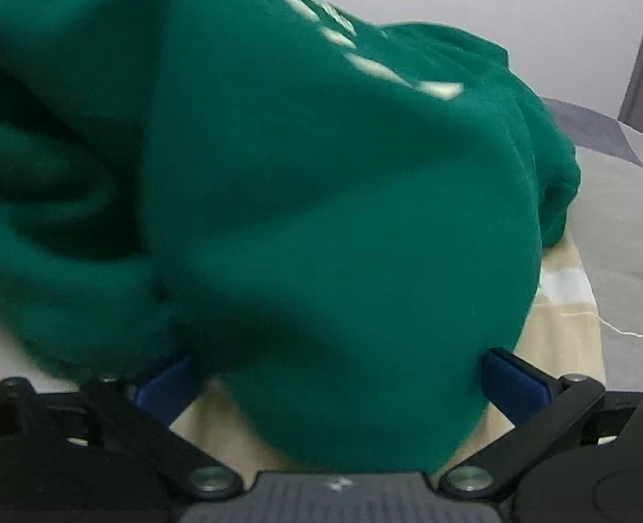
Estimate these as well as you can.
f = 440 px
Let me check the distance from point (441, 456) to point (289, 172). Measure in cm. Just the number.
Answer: 10.0
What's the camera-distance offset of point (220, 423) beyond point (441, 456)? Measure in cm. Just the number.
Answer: 2.6
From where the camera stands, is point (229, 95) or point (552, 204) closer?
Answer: point (229, 95)
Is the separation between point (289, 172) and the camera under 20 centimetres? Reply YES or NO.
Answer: YES
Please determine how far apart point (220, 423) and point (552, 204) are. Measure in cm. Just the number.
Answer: 21.3
